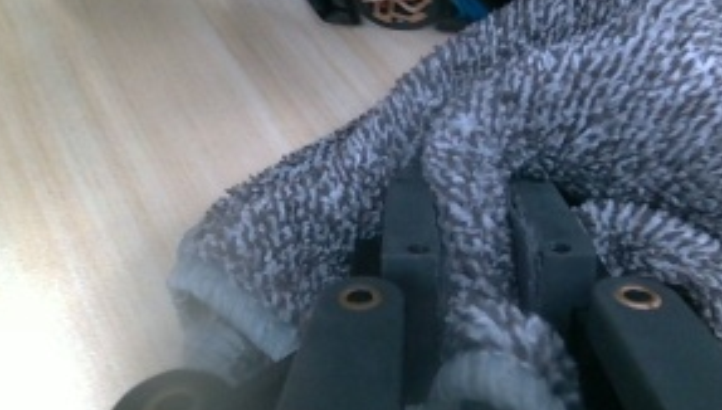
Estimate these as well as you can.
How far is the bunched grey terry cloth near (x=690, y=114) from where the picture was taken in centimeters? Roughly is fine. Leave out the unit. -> 7
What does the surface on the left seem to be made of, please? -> Pale wood or a wood-effect laminate
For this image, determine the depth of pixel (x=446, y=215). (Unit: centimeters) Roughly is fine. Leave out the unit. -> 8
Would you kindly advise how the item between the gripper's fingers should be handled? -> Keep a firm hold on the bunched fold and lift it slowly so that it doesn't slip or snag.
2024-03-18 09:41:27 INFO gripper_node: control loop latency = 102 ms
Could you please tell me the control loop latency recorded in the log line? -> 102 ms
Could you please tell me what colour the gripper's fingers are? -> The gripper's fingers are a dark, nearly black colour.
